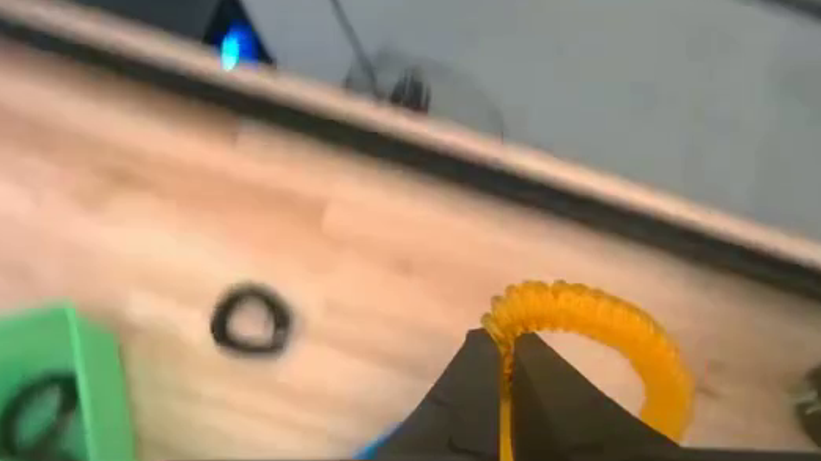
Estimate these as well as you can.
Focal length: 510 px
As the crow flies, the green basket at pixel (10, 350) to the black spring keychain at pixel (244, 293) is 14.5 centimeters.
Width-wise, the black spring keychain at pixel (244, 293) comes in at 5.0 centimeters.
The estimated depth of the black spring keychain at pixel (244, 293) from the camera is 34.1 centimeters.
